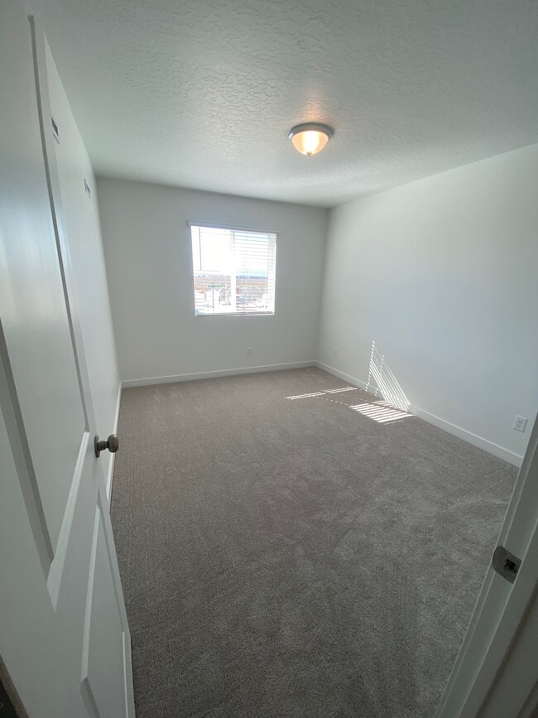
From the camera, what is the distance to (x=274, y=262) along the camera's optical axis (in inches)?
161

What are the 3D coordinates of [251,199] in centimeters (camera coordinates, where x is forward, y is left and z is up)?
(371, 23, 207)

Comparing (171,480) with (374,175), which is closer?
(171,480)

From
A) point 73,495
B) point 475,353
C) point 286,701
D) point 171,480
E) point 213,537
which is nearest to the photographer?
point 73,495

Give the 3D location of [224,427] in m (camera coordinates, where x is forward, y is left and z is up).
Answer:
(2.80, 0.43, -0.67)

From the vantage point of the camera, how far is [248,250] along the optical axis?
12.7ft

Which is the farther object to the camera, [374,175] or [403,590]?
[374,175]

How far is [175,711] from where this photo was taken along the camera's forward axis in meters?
0.98

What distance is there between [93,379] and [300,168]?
8.15 feet

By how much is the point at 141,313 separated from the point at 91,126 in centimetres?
192

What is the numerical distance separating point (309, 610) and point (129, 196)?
3900mm

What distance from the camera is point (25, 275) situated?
0.44 m

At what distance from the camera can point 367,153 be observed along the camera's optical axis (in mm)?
2283

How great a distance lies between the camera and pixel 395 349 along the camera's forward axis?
3.33 meters

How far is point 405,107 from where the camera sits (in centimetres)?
166

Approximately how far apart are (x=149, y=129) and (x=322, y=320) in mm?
3216

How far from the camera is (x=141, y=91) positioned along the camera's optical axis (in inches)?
62.1

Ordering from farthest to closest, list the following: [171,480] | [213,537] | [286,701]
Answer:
[171,480] → [213,537] → [286,701]

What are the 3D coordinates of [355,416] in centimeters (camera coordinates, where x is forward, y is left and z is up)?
(310, -94, -63)

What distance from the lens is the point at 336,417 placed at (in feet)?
10.0

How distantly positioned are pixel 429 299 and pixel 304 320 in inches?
76.4

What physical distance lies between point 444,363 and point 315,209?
2.76 m

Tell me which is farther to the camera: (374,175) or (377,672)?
(374,175)
